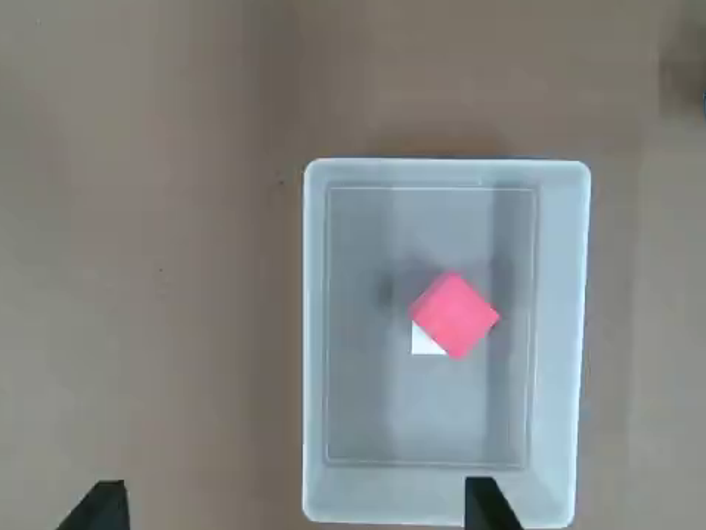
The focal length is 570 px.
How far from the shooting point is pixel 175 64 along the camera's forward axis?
57.8cm

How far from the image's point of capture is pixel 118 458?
60.3 cm

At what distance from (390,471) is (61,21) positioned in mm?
575

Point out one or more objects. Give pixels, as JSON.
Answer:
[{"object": "white label", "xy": [427, 343]}, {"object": "clear box", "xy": [361, 492]}]

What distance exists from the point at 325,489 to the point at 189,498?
164mm

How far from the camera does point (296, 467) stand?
60.0cm

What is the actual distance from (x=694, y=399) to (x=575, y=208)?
10.08 inches

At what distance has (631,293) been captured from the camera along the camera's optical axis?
583mm

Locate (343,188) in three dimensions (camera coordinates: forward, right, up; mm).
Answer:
(581, -10, 77)

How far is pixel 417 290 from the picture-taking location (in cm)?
58.6

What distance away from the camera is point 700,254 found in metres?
0.58

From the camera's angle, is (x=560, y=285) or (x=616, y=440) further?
(x=616, y=440)

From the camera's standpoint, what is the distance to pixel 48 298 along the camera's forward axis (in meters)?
0.59

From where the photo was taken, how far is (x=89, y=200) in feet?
1.93

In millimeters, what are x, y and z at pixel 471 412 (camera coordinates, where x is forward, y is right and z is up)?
(592, 123, -153)

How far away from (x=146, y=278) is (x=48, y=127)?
0.612 ft
